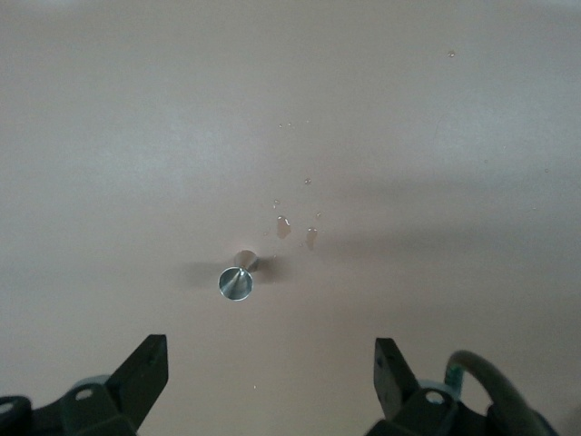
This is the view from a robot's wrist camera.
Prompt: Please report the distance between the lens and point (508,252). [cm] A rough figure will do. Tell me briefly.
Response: Looks like 60 cm.

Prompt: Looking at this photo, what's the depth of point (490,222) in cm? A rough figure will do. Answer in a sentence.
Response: The camera is 59 cm from point (490,222).

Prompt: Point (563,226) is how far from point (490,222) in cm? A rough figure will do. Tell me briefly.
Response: Roughly 13 cm in a straight line.

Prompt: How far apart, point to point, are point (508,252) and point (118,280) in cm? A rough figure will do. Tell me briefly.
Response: Close to 68 cm.

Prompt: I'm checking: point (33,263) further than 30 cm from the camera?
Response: Yes

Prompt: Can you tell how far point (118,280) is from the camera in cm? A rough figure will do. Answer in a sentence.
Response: The depth is 61 cm.

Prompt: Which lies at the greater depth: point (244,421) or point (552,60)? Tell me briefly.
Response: Point (244,421), I'd say.

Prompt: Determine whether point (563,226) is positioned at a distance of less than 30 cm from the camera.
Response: No

